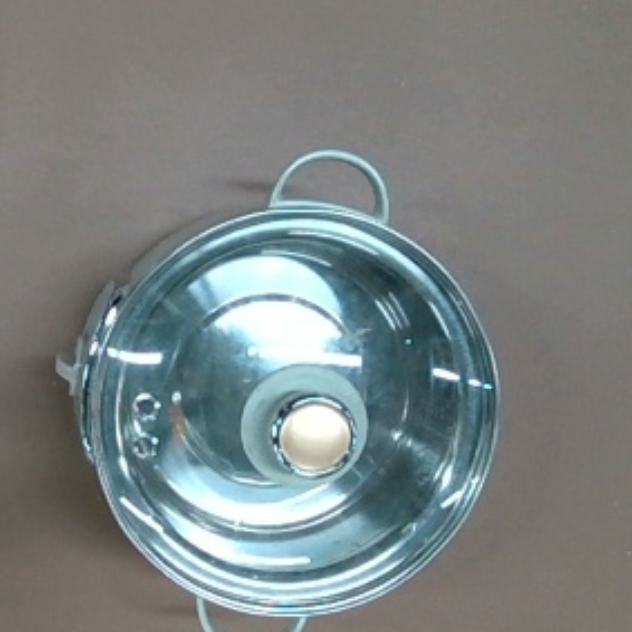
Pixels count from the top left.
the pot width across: 24 cm
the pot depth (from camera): 47 cm
